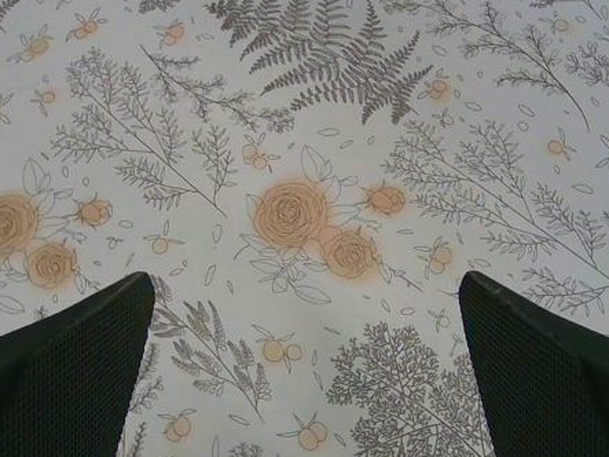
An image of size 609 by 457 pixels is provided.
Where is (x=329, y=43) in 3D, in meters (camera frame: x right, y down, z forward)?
(0.016, -0.121, 0.349)

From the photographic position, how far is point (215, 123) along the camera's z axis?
334 millimetres

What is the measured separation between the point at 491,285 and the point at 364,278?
0.168 metres

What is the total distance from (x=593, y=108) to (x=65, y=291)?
329 millimetres

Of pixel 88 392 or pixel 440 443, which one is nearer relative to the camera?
pixel 88 392

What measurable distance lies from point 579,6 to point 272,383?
307mm

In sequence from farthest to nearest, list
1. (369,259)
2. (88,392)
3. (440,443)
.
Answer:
(369,259), (440,443), (88,392)

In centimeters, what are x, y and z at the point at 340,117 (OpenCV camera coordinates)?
(2.2, -6.8, 33.1)

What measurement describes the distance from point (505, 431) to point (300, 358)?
178 mm

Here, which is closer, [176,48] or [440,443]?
[440,443]

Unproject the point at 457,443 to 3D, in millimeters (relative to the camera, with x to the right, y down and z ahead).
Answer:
(76, 107, 269)

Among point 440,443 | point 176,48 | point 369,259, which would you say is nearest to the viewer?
point 440,443

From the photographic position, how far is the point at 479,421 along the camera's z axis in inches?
10.69

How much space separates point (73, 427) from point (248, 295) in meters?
0.198

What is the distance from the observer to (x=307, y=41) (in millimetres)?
350

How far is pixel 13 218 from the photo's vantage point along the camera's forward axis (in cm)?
32.2

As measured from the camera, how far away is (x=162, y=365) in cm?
29.0

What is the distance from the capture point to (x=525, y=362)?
10.4 centimetres

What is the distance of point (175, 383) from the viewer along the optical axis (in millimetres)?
287

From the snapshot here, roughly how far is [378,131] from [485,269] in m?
0.102

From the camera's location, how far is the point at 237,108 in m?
0.337

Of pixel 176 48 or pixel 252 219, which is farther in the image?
pixel 176 48

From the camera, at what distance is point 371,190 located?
1.031 ft
